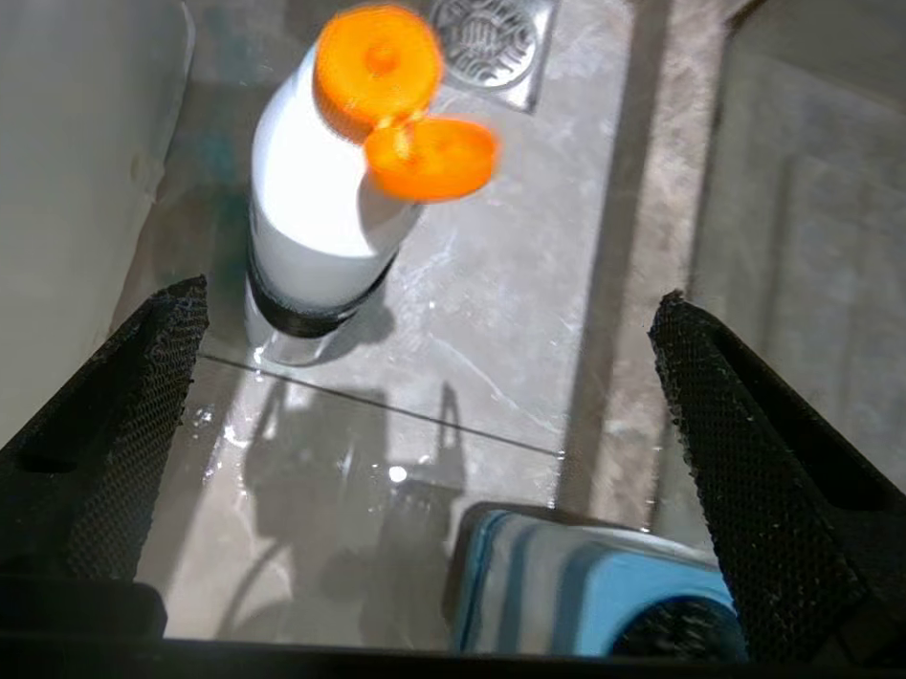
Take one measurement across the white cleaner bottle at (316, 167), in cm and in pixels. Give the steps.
Real span: about 5.8 cm
Edge pixels: (262, 115), (399, 245)
Span in pixels = sqrt((399 - 262)^2 + (245 - 115)^2) = 189 px
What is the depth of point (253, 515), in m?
0.379
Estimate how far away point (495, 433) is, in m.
0.414
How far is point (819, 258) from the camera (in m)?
0.464
